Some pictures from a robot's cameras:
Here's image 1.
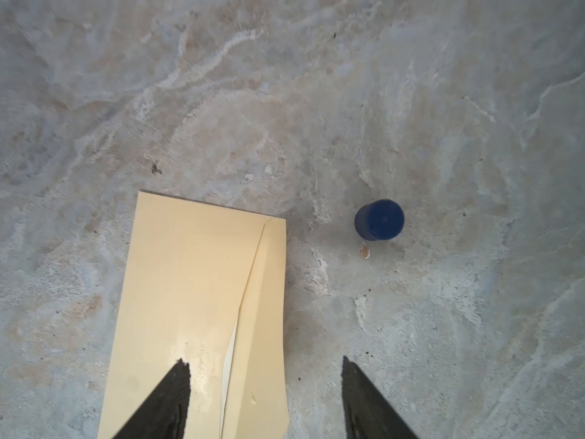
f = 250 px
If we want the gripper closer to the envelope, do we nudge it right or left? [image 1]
left
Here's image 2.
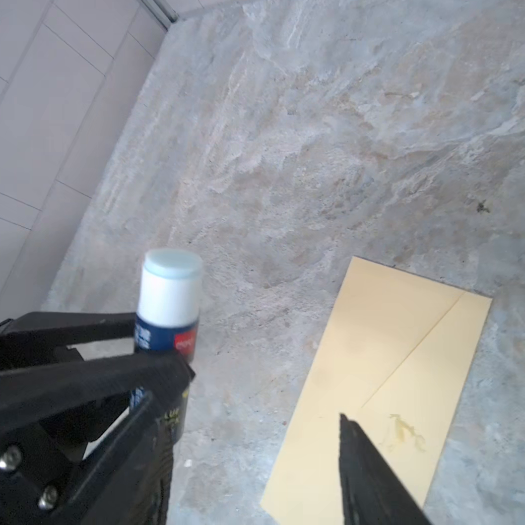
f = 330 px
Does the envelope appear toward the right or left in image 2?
right
